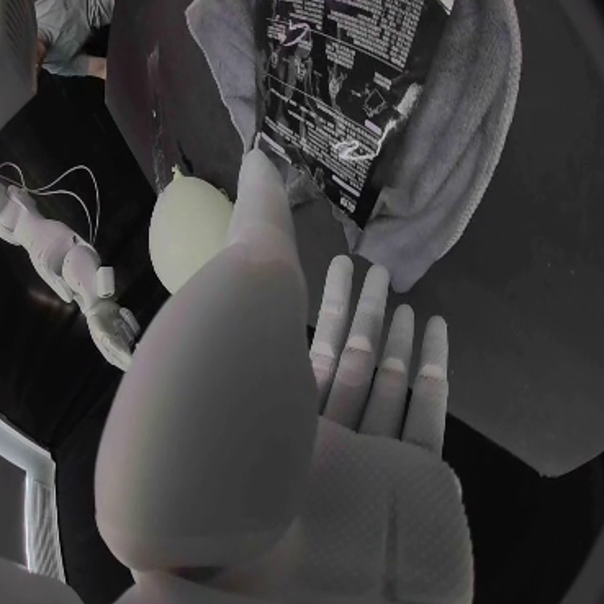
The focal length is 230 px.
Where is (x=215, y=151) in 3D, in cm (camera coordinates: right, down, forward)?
(-12.4, -18.1, 28.6)

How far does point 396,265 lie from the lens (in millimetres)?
202

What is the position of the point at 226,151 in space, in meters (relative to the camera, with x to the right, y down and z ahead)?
(-0.100, -0.169, 0.271)

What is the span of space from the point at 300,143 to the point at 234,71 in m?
0.096

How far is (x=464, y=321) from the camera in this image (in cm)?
20.0

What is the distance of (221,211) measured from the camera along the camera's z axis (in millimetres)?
311

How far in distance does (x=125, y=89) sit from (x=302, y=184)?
0.488 m

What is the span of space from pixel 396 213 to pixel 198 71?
25.6 centimetres

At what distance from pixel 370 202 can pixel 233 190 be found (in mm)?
236

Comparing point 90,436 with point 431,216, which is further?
point 90,436

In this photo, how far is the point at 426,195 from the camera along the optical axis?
140 millimetres

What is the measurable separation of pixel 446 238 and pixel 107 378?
1639 mm

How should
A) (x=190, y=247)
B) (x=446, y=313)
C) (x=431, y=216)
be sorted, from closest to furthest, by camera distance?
1. (x=431, y=216)
2. (x=446, y=313)
3. (x=190, y=247)

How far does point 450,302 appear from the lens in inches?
7.84

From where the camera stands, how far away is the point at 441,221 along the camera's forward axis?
0.148 metres

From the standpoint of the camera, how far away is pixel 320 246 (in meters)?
0.277

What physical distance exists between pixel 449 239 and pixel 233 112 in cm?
23.4

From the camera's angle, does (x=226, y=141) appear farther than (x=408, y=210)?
Yes

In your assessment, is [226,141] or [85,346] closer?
[226,141]

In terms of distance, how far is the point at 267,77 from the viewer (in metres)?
0.146

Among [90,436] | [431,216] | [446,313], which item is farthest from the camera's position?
[90,436]

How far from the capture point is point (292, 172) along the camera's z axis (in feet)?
0.688

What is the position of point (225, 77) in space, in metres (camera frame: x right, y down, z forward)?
(-0.073, -0.188, 0.178)
